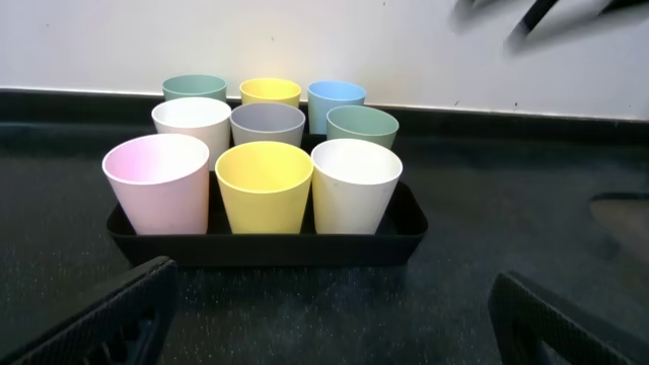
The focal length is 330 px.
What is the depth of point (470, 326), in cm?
25.5
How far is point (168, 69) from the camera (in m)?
0.476
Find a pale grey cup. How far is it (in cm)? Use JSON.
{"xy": [265, 121], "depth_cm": 38.5}
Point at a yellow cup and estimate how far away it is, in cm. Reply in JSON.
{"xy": [265, 168], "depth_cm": 30.4}
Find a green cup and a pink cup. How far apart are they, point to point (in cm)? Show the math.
Green cup: at (357, 122), depth ≈ 40.2 cm
Pink cup: at (154, 166), depth ≈ 28.4 cm
Offset across the image ≈ 19.9 cm
Depth offset = 40.2 - 28.4 = 11.8 cm
Straight-line distance = √(offset across the image² + depth offset²) = √(19.9² + 11.8²) = 23.1 cm
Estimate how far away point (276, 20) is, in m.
0.453
